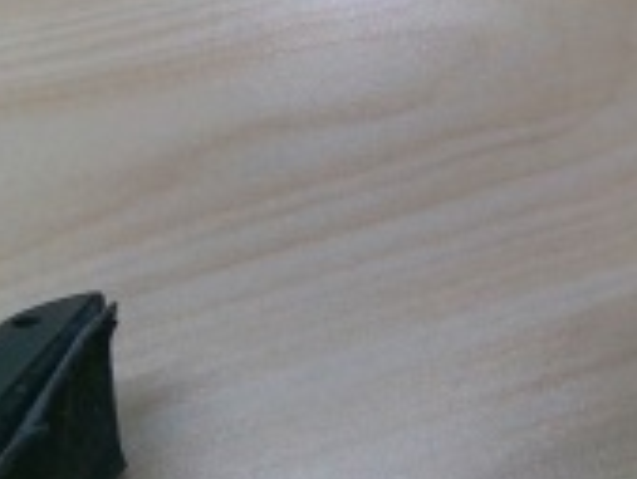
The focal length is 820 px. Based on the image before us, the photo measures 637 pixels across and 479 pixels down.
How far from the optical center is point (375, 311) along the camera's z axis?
115 millimetres

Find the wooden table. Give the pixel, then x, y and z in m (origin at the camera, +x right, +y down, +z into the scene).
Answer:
[292, 66], at (-0.004, -0.029, 0.140)

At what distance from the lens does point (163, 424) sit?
0.350ft

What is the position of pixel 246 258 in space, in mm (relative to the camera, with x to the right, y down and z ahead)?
(-10, 3, 120)

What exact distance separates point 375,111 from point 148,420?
0.061 m

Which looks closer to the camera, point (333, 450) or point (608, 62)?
point (333, 450)

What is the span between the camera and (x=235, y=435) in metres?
0.106

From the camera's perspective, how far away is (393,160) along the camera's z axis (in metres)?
0.129

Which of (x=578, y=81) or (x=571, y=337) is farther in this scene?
(x=578, y=81)

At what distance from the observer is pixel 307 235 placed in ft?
0.399

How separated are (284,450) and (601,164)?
2.62 inches

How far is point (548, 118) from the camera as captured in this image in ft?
0.436

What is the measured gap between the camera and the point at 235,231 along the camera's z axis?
122 mm

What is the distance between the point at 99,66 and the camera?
0.140 metres

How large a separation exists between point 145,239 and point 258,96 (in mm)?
32

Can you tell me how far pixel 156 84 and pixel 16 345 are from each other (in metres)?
0.068

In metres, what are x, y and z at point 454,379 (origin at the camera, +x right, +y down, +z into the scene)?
(0.018, 0.019, 0.109)
